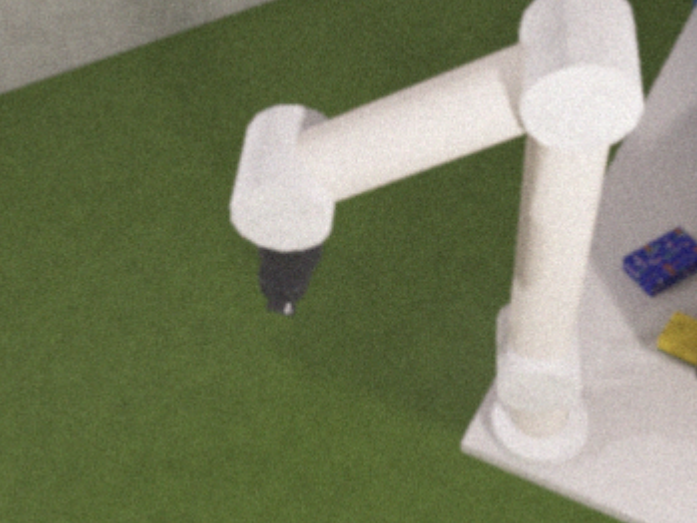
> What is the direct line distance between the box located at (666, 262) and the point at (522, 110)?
about 0.76 meters
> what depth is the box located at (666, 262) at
about 1.53 meters
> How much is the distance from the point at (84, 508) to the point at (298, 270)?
about 1.61 meters
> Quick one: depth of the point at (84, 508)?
about 2.45 meters
